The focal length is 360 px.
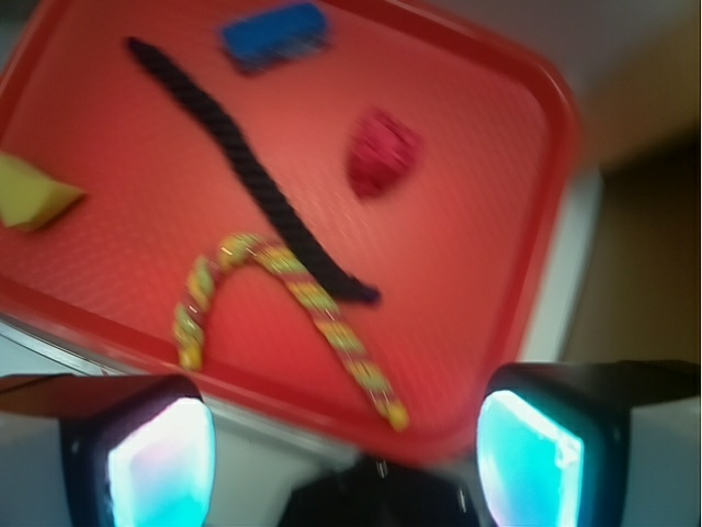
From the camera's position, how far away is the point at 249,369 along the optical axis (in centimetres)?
25.4

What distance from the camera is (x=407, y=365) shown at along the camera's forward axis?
0.868 ft

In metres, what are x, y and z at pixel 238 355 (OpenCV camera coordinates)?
(-0.067, 0.061, 0.254)

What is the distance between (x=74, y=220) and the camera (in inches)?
9.78

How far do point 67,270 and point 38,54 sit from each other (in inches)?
6.78

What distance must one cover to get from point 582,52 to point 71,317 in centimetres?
45.3

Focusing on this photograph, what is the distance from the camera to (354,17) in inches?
10.83

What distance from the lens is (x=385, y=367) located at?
0.263m

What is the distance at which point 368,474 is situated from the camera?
0.819 feet

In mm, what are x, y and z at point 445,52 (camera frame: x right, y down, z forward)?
(90, -173, 280)

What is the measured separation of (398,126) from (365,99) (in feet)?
0.162

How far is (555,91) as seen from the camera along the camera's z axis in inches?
10.90

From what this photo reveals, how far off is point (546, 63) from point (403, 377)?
27.5 cm

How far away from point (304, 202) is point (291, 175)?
0.074ft

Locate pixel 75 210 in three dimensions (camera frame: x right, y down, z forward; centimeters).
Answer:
(-18.5, -4.2, 24.9)

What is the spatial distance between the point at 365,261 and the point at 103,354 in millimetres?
193

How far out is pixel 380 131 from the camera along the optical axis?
24.1cm

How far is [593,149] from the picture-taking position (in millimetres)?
278
